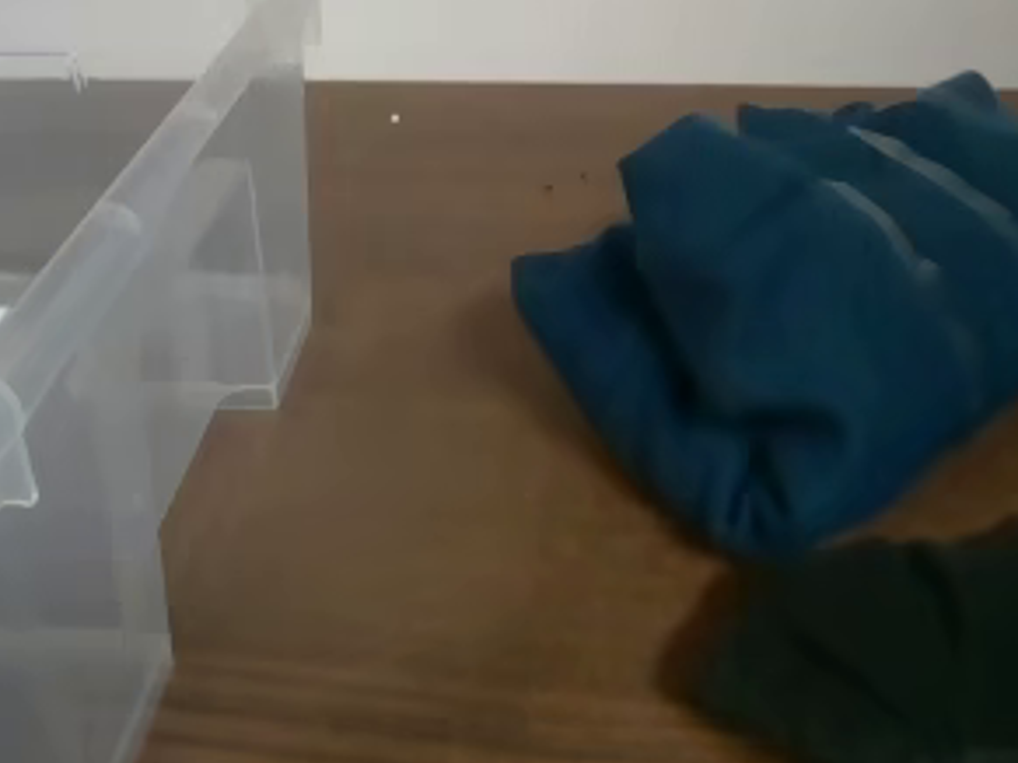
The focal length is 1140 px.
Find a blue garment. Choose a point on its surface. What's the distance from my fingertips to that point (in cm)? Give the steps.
Where the fingertips would meet: at (512, 640), depth ≈ 9.5 cm
Blue garment: at (862, 264), depth ≈ 30.4 cm
Forward = object depth - fingertip depth = 30.4 - 9.5 = 20.9 cm
Right of the fingertips ≈ 9.3 cm
Down from the fingertips ≈ -2.4 cm
Total distance = sqrt(forward^2 + right^2 + down^2) = sqrt(20.9^2 + 9.3^2 + (-2.4)^2) = 23.0 cm
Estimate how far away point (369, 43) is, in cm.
62.6
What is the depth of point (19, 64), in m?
0.428
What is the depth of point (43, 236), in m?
0.460
